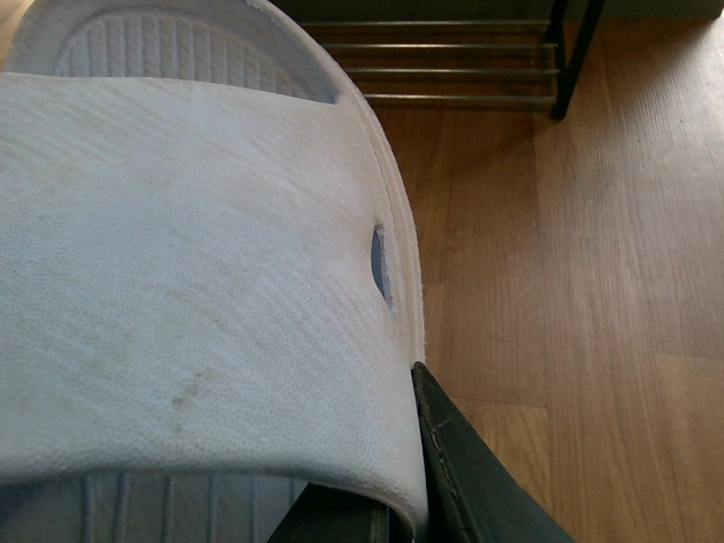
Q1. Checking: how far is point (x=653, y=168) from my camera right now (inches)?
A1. roughly 23.8 inches

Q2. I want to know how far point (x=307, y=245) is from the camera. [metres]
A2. roughly 0.066 metres

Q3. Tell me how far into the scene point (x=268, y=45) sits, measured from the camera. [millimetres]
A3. roughly 112 millimetres

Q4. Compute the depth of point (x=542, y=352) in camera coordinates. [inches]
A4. roughly 19.5 inches

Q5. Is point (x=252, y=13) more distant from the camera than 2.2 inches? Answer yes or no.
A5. yes

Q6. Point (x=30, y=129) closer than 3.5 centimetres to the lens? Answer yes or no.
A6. no

